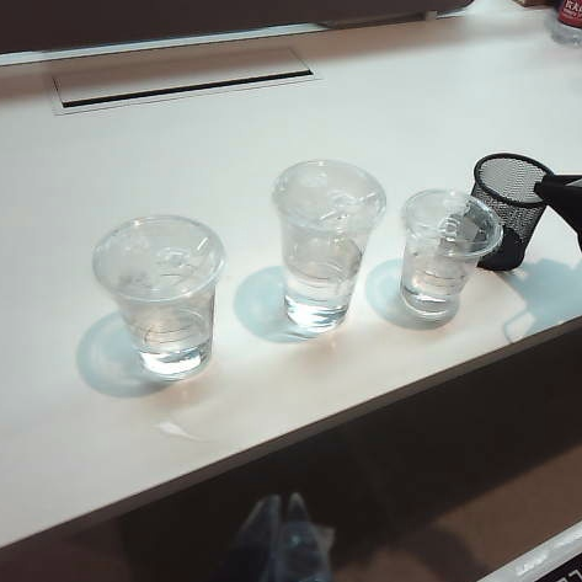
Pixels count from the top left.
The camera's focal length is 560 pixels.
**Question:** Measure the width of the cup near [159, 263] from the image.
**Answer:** It's about 8.6 cm across.

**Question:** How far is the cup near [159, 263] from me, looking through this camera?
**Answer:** About 42.6 cm.

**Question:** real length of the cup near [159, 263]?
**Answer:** I'd guess 13.8 cm.

